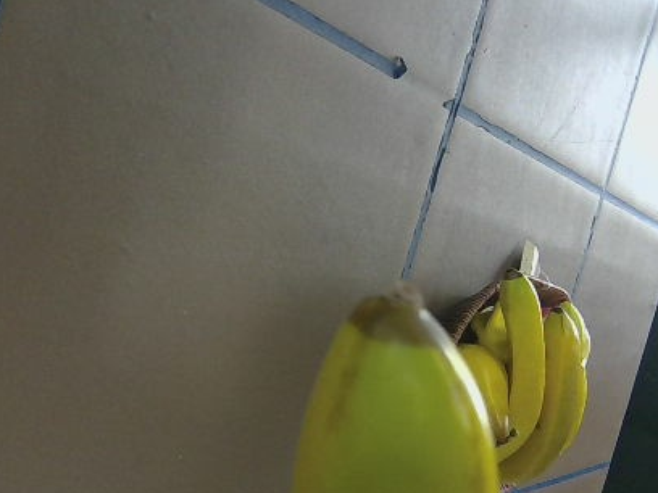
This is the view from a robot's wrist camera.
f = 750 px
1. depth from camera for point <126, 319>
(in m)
Depth: 0.42 metres.
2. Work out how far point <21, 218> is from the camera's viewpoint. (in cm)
36 centimetres or so.
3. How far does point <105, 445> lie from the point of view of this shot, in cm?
Maybe 44 centimetres.
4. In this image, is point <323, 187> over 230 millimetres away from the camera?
yes
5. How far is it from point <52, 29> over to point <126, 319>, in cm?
Around 16 centimetres.
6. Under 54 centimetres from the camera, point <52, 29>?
yes
